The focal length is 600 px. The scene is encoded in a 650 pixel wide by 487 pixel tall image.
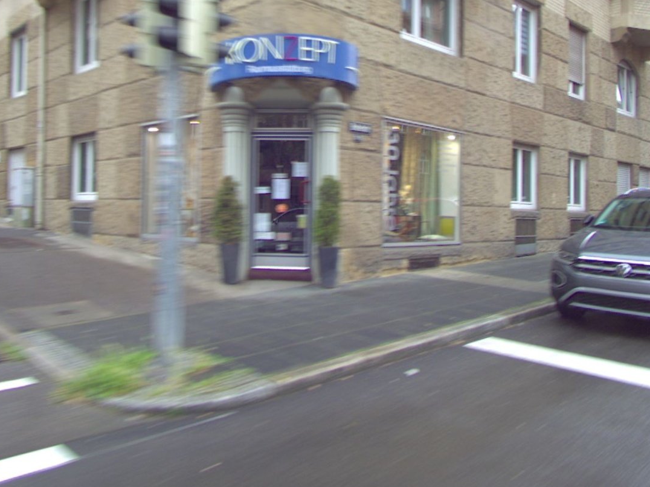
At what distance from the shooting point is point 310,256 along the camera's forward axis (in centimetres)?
935

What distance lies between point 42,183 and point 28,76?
296 cm

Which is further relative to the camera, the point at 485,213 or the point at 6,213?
the point at 6,213

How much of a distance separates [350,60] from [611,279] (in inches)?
167

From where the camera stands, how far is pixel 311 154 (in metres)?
9.23

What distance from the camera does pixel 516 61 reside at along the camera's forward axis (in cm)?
1306

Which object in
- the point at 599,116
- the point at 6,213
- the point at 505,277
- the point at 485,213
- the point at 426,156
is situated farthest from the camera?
the point at 599,116

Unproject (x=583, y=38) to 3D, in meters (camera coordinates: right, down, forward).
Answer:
(6.60, -5.11, 16.07)

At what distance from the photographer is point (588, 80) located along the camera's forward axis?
1640cm

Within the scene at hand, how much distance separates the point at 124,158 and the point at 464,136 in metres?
6.53

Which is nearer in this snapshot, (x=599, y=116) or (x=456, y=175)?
(x=456, y=175)

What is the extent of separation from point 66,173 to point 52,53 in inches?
116

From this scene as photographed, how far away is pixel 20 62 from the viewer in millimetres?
15653

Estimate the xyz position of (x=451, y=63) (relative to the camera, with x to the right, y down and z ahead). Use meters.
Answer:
(2.33, -3.22, 11.30)

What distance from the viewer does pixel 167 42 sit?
4654 millimetres

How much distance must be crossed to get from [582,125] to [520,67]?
9.71 feet

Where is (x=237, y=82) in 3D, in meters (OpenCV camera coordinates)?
(-1.31, -2.33, 8.77)

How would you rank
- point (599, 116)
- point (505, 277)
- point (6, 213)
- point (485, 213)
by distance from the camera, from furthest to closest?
point (599, 116) → point (6, 213) → point (485, 213) → point (505, 277)

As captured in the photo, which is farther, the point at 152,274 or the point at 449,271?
the point at 449,271

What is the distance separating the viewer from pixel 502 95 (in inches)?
502

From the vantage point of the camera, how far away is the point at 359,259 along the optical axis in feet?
31.2

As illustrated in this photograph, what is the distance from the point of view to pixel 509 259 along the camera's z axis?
41.3ft

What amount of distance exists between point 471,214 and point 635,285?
5.41m
